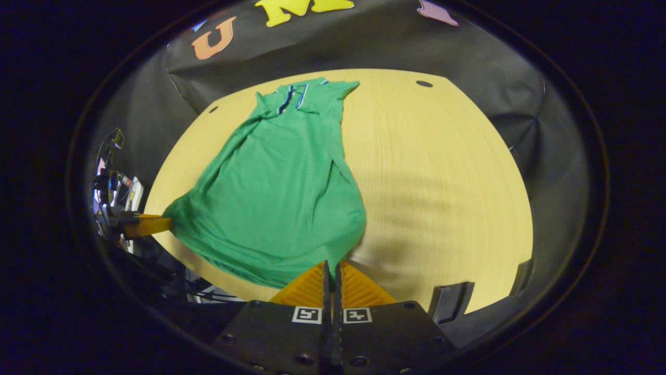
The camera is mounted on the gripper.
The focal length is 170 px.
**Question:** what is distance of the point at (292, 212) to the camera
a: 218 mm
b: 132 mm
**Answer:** a

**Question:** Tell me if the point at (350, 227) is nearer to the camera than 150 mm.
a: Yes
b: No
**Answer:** b

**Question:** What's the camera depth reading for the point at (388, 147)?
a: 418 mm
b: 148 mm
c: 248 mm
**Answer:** c

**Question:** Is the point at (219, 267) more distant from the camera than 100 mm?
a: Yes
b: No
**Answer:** a

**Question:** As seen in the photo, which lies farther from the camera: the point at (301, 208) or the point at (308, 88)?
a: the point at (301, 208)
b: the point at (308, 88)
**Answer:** b

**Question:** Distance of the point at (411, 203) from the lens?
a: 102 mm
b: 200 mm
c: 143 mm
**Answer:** b

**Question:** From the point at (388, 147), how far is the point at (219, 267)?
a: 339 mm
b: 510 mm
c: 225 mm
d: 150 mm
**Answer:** a

